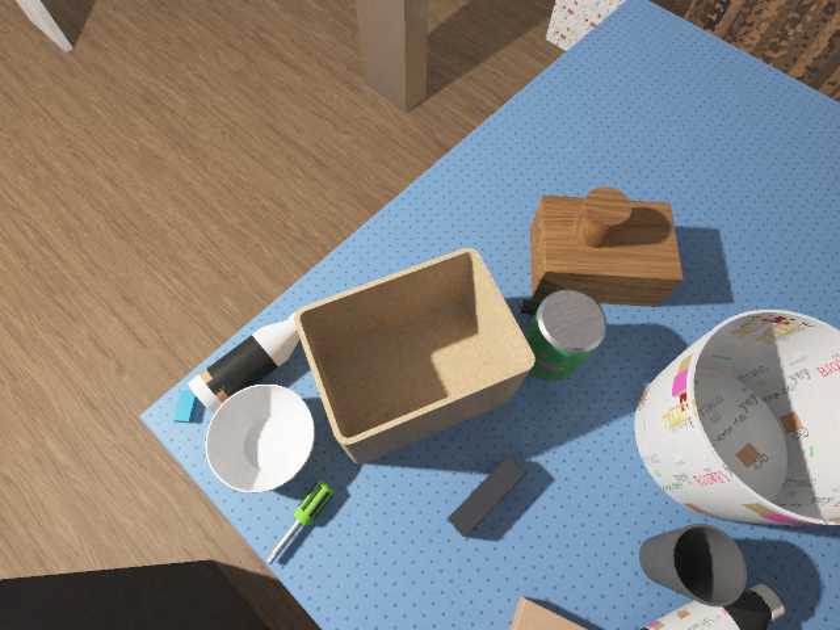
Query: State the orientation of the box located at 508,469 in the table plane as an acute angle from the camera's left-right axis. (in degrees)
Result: 43 degrees
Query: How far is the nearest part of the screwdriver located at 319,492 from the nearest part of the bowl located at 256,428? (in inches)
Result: 1 inch
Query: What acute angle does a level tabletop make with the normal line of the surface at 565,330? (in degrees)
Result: 90 degrees
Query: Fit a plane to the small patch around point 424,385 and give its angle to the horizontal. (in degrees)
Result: 0 degrees
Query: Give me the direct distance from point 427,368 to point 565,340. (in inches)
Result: 7 inches
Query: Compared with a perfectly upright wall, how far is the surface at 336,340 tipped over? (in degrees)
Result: 1 degree
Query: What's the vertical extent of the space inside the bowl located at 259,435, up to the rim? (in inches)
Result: 2 inches
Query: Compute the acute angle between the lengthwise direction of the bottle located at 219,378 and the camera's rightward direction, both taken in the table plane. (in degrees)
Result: 43 degrees
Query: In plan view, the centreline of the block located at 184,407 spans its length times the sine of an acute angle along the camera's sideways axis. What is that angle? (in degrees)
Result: 2 degrees
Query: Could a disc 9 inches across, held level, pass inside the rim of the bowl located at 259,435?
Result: No
